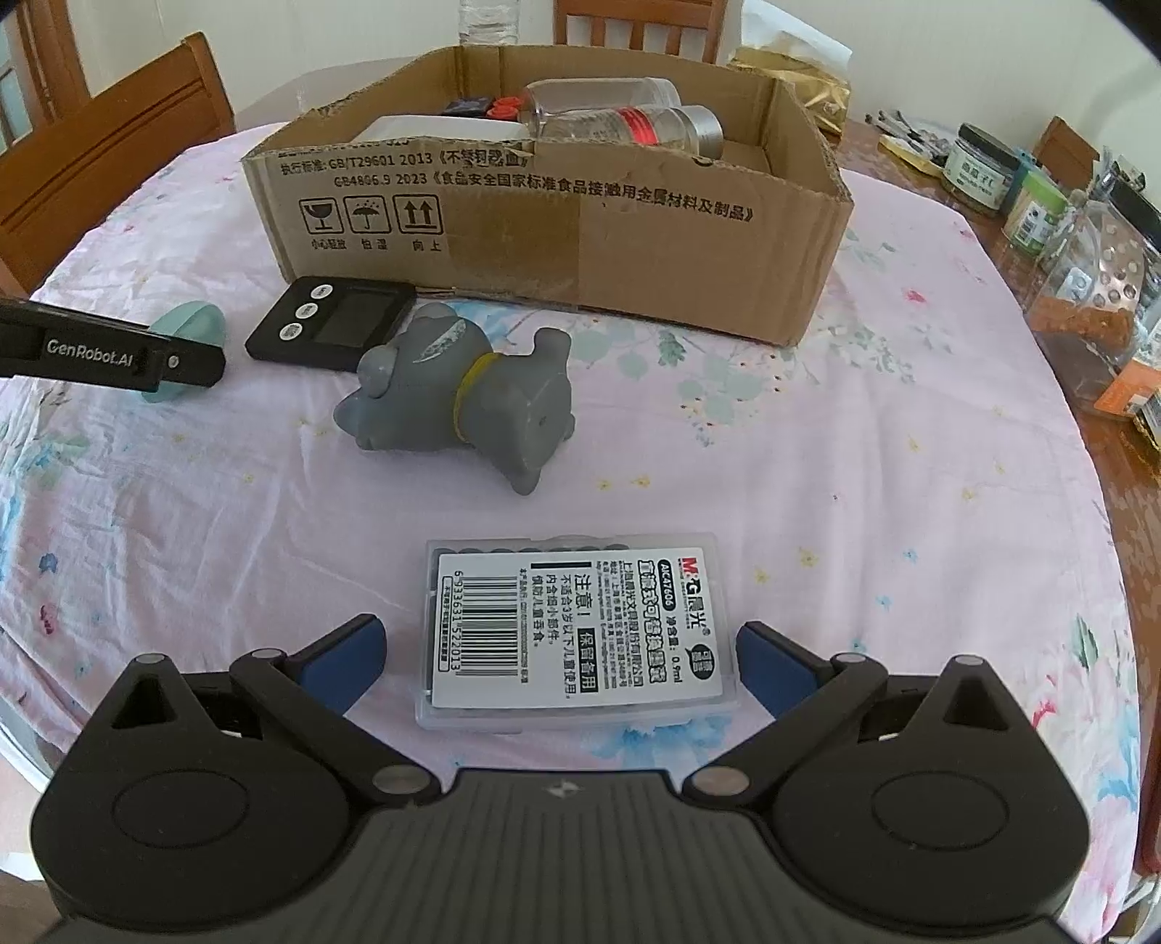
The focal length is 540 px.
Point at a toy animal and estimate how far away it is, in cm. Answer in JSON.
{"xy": [437, 388], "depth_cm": 15.5}
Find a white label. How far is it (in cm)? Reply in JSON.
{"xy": [554, 627], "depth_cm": 14.3}
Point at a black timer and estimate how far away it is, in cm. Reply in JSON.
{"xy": [324, 322], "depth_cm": 21.0}
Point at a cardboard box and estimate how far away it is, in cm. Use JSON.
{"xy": [731, 244], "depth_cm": 17.4}
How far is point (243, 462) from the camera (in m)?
0.179
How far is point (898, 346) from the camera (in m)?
0.224
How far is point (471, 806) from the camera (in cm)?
5.2
